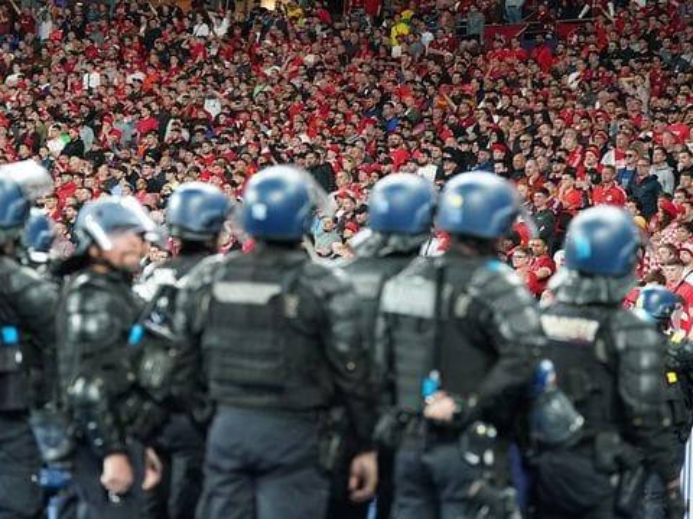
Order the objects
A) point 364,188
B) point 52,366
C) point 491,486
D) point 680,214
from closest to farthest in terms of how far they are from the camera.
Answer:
1. point 491,486
2. point 52,366
3. point 680,214
4. point 364,188

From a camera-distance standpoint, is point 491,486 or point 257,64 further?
point 257,64

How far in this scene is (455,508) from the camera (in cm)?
1402

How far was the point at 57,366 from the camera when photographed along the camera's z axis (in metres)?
16.6

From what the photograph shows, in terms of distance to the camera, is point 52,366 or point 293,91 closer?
point 52,366

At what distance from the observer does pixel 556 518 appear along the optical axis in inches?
607

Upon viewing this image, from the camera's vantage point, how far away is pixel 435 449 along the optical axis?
46.3ft

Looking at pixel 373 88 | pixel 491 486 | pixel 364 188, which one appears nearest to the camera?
pixel 491 486

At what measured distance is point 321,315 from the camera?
46.2ft

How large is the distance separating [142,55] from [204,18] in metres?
1.40

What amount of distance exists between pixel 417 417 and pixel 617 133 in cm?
2617

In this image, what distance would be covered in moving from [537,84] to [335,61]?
7874 mm

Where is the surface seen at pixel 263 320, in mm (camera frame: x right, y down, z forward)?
(-353, 261, 14095)

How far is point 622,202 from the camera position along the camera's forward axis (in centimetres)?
3511

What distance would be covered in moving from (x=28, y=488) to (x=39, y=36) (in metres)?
50.2

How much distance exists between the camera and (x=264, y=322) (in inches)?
555

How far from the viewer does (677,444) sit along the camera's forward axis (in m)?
21.9

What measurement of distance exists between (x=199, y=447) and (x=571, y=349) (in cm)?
240

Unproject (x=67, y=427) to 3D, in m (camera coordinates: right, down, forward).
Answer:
(-1.31, 0.79, 15.49)

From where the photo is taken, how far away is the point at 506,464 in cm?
1421

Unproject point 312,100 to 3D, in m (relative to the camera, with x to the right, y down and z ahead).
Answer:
(-0.53, -2.49, 51.66)

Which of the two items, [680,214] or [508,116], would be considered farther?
[508,116]

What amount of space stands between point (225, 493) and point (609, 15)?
3749 cm
